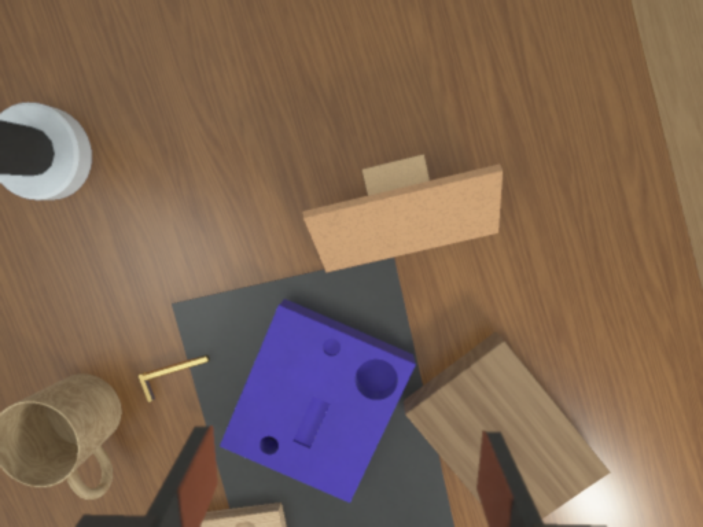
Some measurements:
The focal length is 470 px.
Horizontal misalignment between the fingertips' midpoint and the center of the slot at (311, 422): 0.16 m
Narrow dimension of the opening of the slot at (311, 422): 0.02 m
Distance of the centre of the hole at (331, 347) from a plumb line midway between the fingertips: 0.08 m
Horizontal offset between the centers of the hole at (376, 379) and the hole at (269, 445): 0.13 m
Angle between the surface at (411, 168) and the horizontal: 0 degrees
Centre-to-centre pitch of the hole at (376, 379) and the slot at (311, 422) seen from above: 0.08 m
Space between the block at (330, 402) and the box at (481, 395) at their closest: 0.01 m
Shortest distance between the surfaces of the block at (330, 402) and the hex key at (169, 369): 0.05 m
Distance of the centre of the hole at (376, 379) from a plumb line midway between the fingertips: 0.10 m
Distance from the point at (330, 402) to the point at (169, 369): 0.17 m
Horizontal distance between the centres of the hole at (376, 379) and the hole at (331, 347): 0.05 m
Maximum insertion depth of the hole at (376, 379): 0.02 m
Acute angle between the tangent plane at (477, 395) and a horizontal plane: 0 degrees
